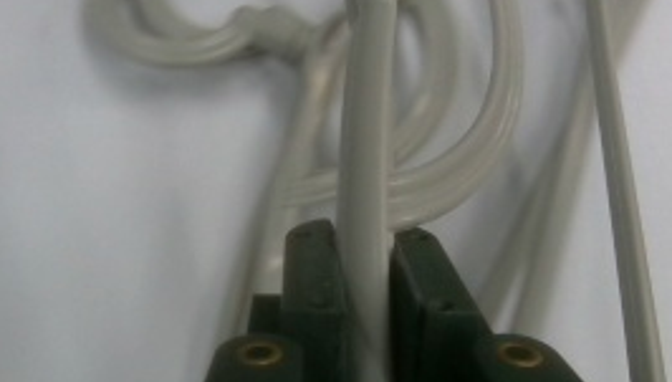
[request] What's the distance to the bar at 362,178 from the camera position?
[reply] 4.0 inches.
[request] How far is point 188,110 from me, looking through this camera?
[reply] Around 8.1 inches.
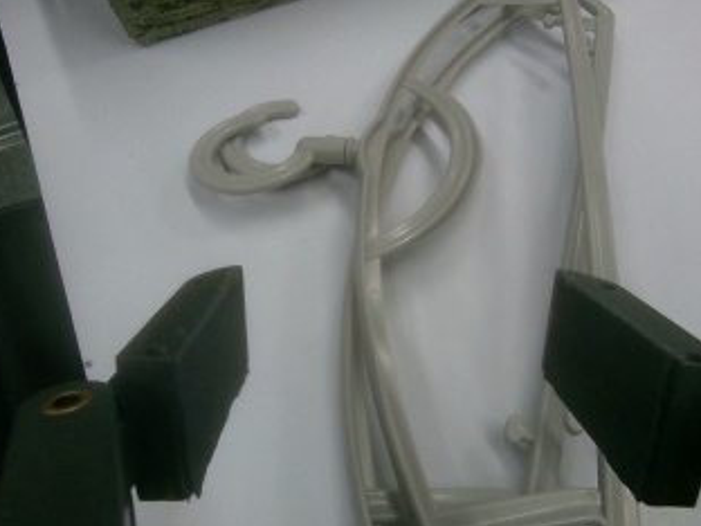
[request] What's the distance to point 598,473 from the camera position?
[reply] 6.7 inches.
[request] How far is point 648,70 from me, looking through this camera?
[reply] Around 11.8 inches.
